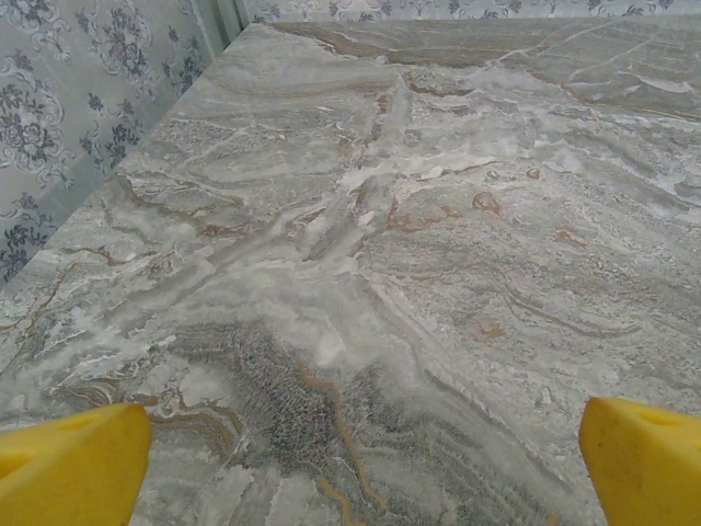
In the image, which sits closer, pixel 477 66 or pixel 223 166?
pixel 223 166

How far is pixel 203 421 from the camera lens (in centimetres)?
16.2

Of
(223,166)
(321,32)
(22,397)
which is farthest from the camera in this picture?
(321,32)

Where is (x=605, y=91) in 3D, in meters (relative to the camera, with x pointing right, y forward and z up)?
(0.156, 0.267, 0.108)

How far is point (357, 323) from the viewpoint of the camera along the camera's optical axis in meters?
0.18

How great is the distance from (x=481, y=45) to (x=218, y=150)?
0.21 metres

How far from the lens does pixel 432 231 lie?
0.21m

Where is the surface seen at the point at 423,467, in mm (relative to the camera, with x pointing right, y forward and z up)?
(23, 143, -68)

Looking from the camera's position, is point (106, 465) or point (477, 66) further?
point (477, 66)

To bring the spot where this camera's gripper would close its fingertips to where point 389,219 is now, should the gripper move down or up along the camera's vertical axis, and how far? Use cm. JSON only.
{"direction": "up", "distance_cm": 5.7}

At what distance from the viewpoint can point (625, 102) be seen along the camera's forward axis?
0.26 metres

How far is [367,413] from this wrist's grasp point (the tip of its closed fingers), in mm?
67

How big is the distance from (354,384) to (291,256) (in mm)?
74

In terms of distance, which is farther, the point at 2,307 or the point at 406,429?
the point at 2,307

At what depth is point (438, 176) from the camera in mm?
235

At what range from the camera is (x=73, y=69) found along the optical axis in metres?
0.30

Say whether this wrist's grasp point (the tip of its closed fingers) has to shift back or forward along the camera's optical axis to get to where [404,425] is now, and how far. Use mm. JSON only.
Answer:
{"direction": "forward", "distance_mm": 59}

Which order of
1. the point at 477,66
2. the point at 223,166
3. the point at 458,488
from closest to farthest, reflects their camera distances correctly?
the point at 458,488 → the point at 223,166 → the point at 477,66

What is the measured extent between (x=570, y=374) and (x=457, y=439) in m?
0.05

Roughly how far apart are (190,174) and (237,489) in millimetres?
188

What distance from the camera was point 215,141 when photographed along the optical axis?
0.28 m

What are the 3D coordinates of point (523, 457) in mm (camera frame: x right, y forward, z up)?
(55, 141, -64)

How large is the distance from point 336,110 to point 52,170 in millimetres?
202

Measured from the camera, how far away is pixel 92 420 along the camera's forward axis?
0.08 meters

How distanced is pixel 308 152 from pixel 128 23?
0.704 feet

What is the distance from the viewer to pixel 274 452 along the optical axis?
0.15 meters

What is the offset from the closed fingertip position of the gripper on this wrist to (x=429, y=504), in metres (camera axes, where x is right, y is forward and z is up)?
(0.022, 0.043, -0.042)
